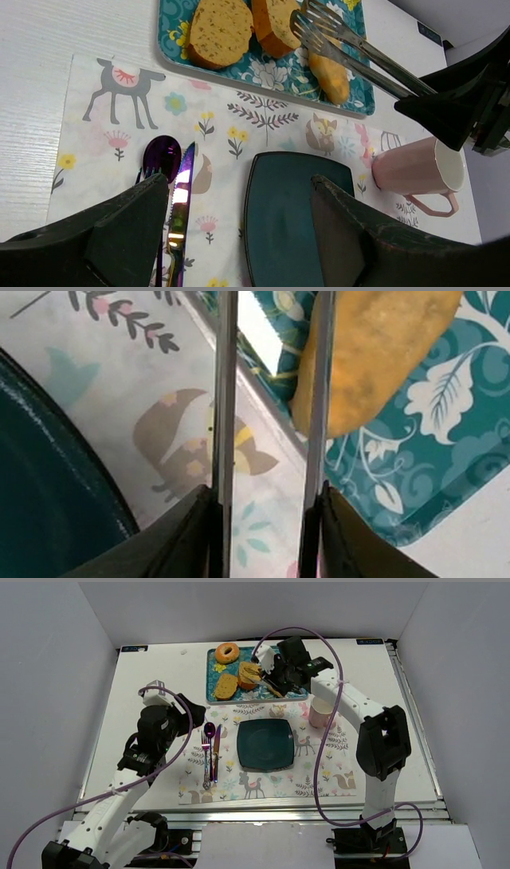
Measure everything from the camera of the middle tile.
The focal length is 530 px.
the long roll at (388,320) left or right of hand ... Right.
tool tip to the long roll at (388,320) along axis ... 12.1 cm.
